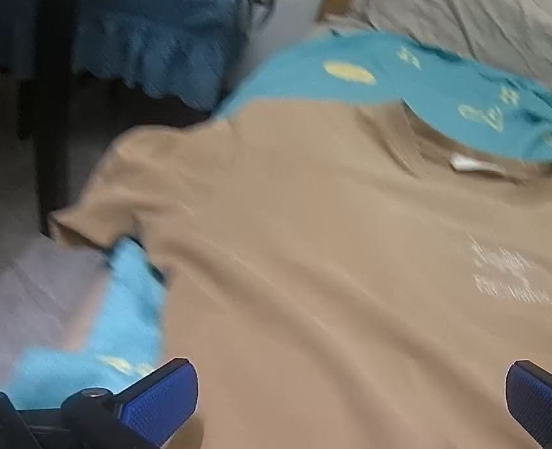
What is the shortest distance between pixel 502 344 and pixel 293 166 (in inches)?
7.60

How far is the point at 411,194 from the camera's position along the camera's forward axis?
36.3 centimetres

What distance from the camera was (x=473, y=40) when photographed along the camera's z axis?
86.0 centimetres

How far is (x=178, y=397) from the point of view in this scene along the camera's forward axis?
11.9 cm

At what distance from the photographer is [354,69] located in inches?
24.97

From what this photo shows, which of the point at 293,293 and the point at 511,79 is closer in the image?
the point at 293,293

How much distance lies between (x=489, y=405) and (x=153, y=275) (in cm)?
18.5

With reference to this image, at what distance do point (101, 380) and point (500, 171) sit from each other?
16.75 inches

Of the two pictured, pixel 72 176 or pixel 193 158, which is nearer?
pixel 193 158

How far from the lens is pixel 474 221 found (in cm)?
35.8

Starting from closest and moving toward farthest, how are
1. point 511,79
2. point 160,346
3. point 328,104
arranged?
point 160,346, point 328,104, point 511,79

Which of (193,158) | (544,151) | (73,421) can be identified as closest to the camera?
(73,421)

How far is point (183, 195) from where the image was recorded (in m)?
0.305

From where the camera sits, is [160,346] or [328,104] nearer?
[160,346]

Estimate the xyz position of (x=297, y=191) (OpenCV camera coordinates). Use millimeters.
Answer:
(15, -22, 330)

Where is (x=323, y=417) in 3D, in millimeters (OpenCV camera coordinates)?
(18, 82, 192)

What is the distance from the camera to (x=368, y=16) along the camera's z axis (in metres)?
0.915

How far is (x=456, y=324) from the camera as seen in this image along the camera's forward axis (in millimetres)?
256

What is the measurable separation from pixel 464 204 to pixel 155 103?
3.525ft

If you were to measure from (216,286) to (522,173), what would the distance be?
37.0 cm

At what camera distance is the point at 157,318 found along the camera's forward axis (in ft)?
0.775

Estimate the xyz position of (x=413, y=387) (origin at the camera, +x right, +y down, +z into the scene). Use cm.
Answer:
(6.4, 7.8, 21.2)

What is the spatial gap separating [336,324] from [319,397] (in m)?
0.045
